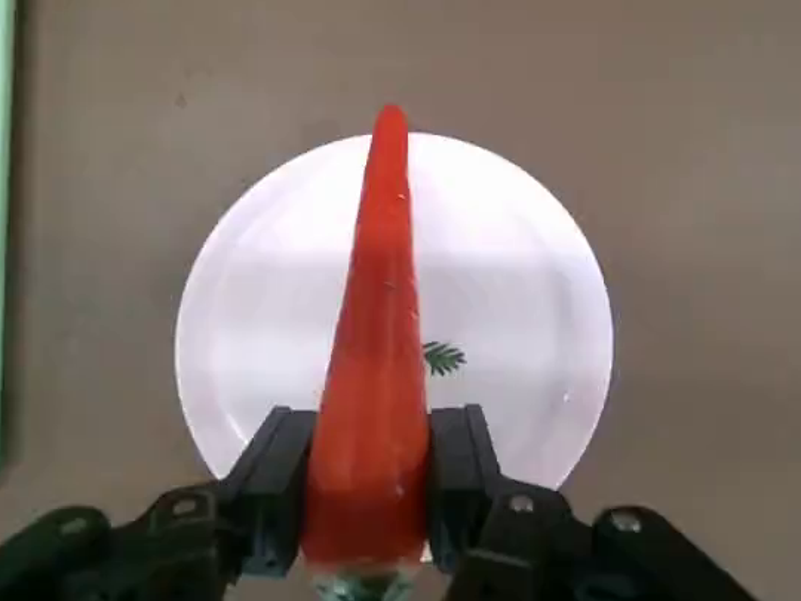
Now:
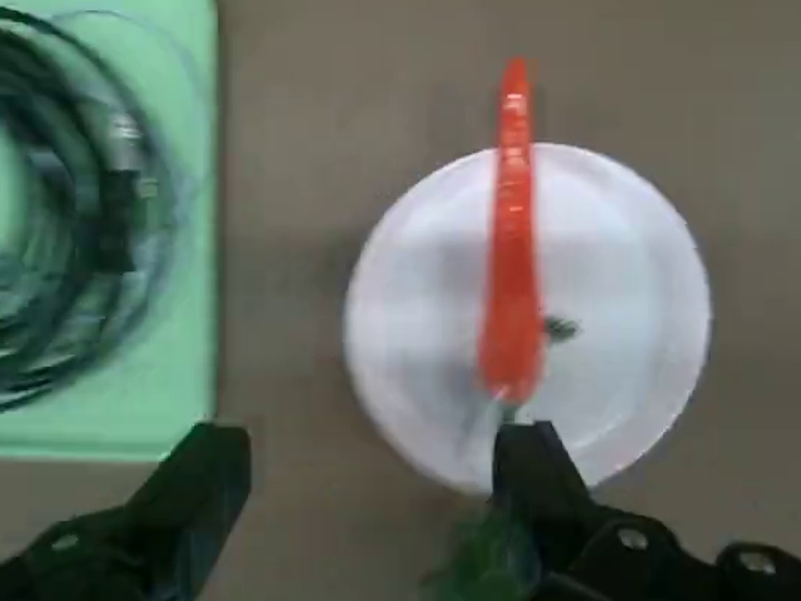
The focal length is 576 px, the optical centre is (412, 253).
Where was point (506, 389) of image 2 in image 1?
hidden
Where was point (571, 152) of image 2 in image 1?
[456, 151]
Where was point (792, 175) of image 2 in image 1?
[711, 194]
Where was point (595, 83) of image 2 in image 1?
[490, 74]
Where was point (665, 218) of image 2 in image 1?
[565, 237]
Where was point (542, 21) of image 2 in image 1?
out of view
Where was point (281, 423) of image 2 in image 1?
[87, 476]
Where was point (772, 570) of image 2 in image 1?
on the gripper
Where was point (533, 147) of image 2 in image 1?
[410, 143]
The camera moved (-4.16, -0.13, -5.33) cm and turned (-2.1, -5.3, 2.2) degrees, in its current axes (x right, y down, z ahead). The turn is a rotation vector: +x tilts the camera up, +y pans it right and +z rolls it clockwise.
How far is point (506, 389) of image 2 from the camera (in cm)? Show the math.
Match in image 1: hidden, so can't triangulate
Estimated depth ≈ 29.8 cm
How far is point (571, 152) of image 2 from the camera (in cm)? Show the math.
Match in image 1: (456, 151)
Lens distortion: small
Corrected for the turn = (456, 151) rotated by (2.1, 5.3, -2.2) degrees = (506, 125)
Disparity in x = 506 − 571 = -65 px
Pixels from centre = 506 − 412 = 94 px
Depth = (focal length × move right − pixels from centre × move ahead) ÷ disparity = (576 × (-4.16) − 94 × (-5.33)) ÷ (-65) = (-2396.16 − (-501.02)) ÷ (-65) = -1895.14 ÷ (-65) = 29.2 cm
